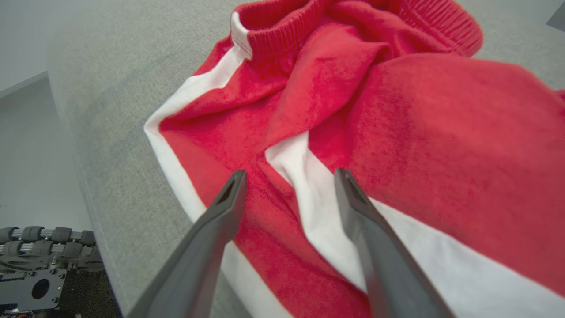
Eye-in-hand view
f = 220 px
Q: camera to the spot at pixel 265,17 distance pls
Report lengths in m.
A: In camera coordinates, the spot at pixel 265,17 has a depth of 0.133 m.
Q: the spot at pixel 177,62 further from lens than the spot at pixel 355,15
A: Yes
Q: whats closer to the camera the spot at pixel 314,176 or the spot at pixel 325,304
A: Looking at the spot at pixel 314,176 and the spot at pixel 325,304, the camera sits closer to the spot at pixel 325,304.
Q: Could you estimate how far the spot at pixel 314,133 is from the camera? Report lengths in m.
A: The photo places the spot at pixel 314,133 at a depth of 0.119 m.
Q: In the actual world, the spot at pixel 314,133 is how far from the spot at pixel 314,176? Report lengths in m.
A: The estimated distance from the spot at pixel 314,176 to the spot at pixel 314,133 is 0.025 m.
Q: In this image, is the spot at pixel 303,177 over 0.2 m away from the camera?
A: No
